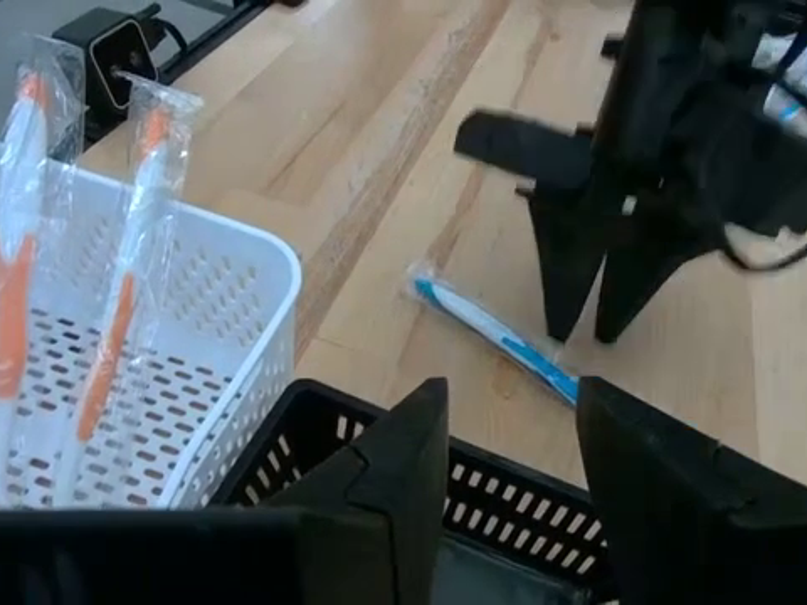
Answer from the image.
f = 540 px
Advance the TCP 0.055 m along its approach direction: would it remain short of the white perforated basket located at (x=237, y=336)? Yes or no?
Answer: yes
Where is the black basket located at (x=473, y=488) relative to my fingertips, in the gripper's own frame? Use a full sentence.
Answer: Go 0.005 m to the left, 0.084 m down and 0.075 m forward.
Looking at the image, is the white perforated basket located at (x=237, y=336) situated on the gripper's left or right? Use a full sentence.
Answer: The white perforated basket located at (x=237, y=336) lies to the gripper's left.
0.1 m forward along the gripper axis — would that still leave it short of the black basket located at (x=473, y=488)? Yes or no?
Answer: no
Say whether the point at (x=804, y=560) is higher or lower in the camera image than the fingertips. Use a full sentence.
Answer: The point at (x=804, y=560) is lower in the camera image.
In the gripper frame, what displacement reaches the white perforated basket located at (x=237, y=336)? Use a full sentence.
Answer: The gripper should go 0.111 m to the left, 0.045 m down and 0.130 m forward.
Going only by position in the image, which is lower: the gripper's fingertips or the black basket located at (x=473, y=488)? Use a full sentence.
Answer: The black basket located at (x=473, y=488) is lower in the image.
